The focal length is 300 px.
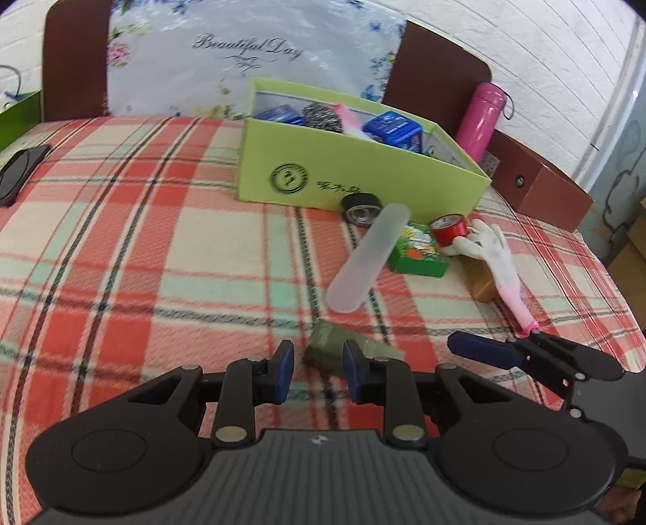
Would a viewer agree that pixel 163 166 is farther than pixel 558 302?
No

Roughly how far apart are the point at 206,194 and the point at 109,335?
0.170 metres

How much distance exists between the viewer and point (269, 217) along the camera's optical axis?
27.5cm

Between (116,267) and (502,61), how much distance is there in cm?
72.0

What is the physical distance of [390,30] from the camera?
14.27 inches

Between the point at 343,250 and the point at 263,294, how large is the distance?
91mm

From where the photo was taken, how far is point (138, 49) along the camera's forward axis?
313 mm

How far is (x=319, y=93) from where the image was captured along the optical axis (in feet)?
1.132

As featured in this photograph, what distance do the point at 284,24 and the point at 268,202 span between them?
0.316 metres

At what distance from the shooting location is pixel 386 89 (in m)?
0.446

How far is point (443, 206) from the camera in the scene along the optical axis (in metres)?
0.324

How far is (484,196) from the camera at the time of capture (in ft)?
1.531

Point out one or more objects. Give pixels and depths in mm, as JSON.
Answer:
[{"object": "lime-green cardboard box", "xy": [363, 178], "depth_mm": 281}, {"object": "small olive-green carton", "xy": [332, 350], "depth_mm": 172}]

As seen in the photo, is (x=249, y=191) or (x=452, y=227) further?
(x=452, y=227)

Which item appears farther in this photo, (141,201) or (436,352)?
(141,201)

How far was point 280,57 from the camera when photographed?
38.4 centimetres

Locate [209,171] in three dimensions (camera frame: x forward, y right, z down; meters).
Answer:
(0.305, -0.121, -0.113)

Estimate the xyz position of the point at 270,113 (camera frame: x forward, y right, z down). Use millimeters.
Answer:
(329, -59, -196)
